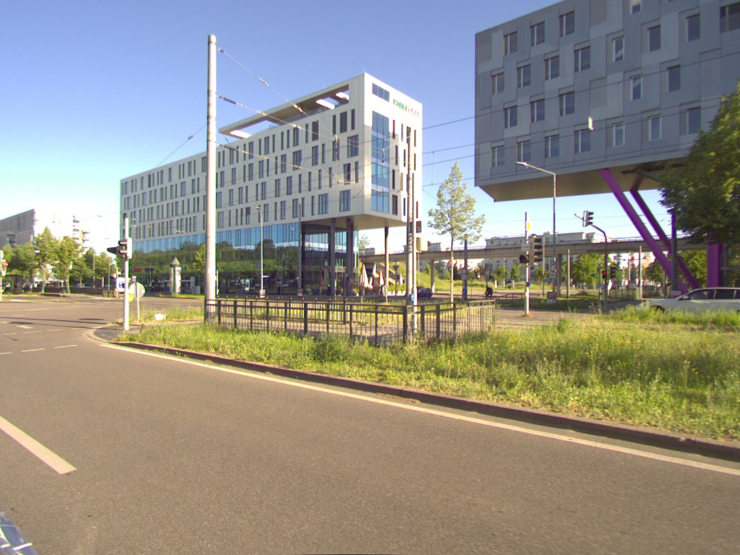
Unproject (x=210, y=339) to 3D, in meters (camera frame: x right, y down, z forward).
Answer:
(-3.45, 1.30, 9.84)

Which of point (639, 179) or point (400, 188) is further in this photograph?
point (400, 188)

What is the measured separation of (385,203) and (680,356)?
57899mm

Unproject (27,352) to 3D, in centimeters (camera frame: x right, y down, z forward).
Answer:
(-759, 162, 993)

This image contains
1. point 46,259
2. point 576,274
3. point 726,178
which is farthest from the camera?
point 576,274

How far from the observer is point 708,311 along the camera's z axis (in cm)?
1801

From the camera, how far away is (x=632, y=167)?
42.1 m

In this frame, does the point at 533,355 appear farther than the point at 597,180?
No

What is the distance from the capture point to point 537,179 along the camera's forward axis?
46430 mm

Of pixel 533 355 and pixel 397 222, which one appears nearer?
pixel 533 355

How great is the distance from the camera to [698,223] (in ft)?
90.2

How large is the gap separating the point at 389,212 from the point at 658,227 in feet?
103

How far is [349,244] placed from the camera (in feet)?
209

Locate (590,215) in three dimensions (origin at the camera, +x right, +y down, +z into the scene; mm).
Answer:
(12611, -3444, 27011)

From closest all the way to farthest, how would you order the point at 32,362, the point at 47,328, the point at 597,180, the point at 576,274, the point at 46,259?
the point at 32,362 → the point at 47,328 → the point at 597,180 → the point at 46,259 → the point at 576,274

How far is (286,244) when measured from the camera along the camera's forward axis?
69131 millimetres

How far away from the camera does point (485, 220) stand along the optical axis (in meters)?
22.2

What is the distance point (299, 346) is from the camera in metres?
9.56

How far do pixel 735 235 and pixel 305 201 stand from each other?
50.5m

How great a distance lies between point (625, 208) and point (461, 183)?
26.0 metres

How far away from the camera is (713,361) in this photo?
23.0 feet

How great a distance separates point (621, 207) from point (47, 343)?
4351 centimetres

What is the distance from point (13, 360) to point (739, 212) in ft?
106
